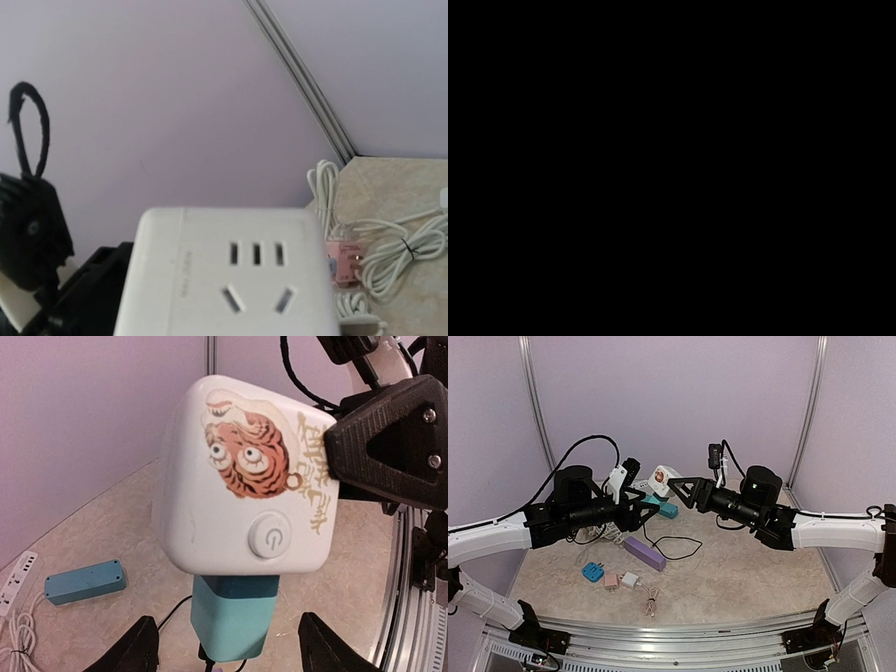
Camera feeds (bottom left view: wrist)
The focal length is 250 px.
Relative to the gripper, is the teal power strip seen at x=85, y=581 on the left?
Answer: yes
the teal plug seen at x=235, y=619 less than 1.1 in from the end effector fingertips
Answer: yes
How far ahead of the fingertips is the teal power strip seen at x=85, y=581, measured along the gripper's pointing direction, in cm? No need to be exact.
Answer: approx. 22 cm
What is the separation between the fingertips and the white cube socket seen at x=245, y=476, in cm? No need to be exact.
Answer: approx. 7 cm
